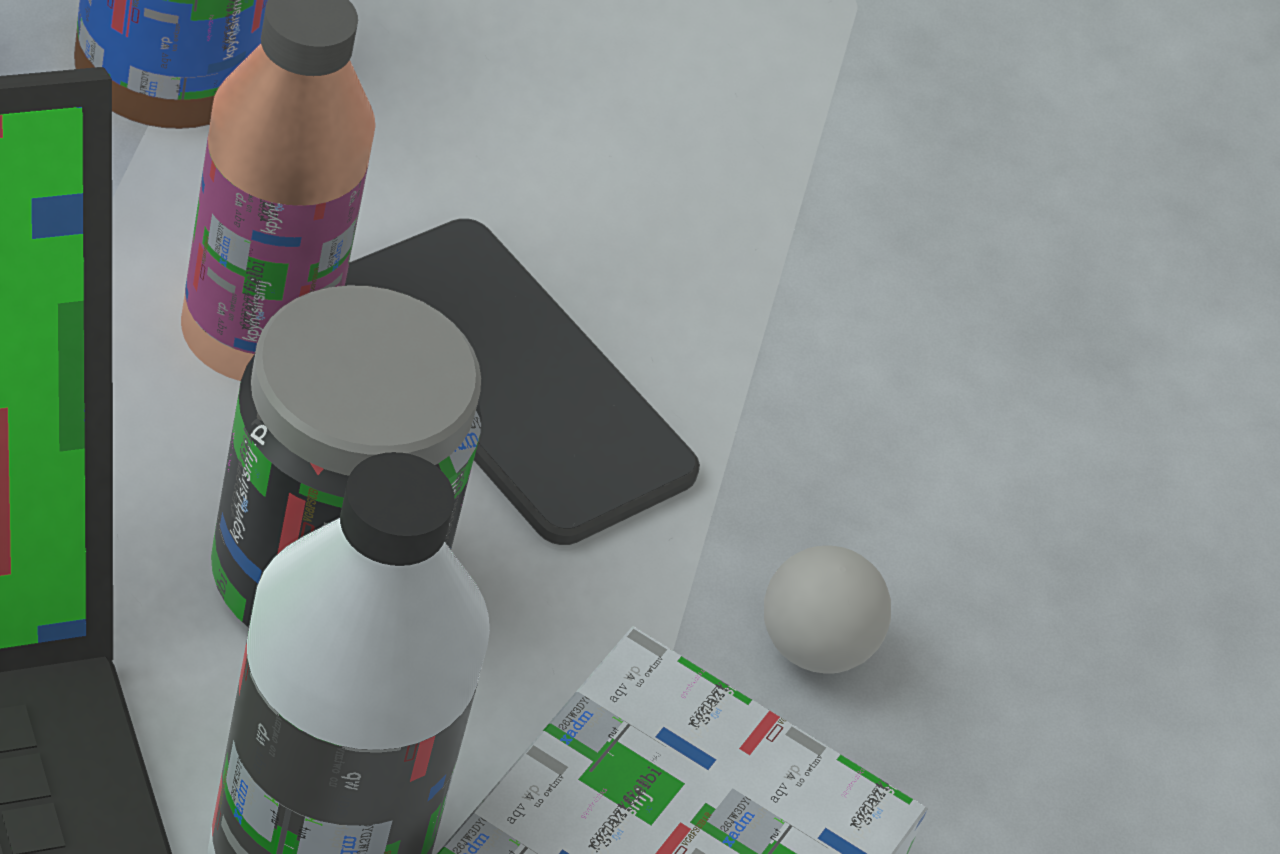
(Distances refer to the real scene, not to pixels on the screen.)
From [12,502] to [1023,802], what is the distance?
347 mm

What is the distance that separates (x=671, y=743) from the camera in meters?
1.099

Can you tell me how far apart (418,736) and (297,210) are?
9.17 inches

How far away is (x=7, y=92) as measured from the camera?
101.5 cm

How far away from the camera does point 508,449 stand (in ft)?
3.993

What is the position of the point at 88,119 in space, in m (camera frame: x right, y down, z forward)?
(-0.161, -0.090, 1.029)

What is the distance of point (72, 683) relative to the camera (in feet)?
3.643

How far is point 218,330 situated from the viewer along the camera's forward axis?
3.972 feet

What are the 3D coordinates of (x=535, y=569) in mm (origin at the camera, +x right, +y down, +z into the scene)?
(-35, 48, 1195)

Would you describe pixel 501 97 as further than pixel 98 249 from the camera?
Yes

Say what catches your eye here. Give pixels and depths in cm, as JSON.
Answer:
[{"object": "phone", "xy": [538, 387], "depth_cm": 123.9}]

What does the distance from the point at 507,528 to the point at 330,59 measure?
0.582 ft

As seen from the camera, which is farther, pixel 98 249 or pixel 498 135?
pixel 498 135

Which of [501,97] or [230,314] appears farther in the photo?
[501,97]

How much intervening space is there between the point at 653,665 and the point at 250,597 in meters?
0.133

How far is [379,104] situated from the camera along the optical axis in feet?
4.365

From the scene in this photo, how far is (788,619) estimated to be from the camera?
1164 millimetres

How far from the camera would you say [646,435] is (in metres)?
1.234
